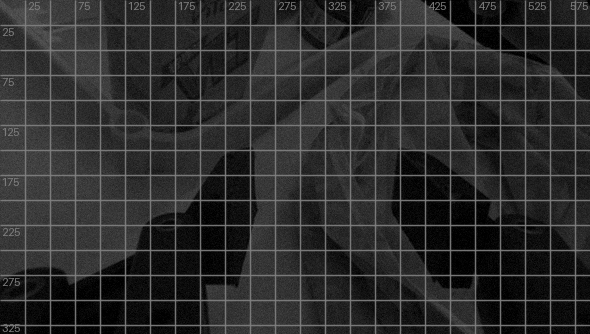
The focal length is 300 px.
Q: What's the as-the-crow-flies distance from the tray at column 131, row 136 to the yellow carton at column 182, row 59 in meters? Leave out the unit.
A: 0.043
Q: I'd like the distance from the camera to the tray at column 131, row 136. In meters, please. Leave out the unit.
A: 0.137
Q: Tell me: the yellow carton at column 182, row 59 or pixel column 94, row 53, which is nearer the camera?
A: yellow carton at column 182, row 59
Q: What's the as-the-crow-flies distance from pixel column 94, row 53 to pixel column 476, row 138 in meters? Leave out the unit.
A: 0.341
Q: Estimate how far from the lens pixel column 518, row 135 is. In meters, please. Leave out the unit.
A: 0.277
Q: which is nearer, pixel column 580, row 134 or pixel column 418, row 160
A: pixel column 418, row 160
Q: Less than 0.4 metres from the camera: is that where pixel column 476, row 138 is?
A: Yes
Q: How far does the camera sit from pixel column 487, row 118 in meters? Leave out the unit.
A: 0.300
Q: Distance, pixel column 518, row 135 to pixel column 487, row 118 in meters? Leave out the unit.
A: 0.033
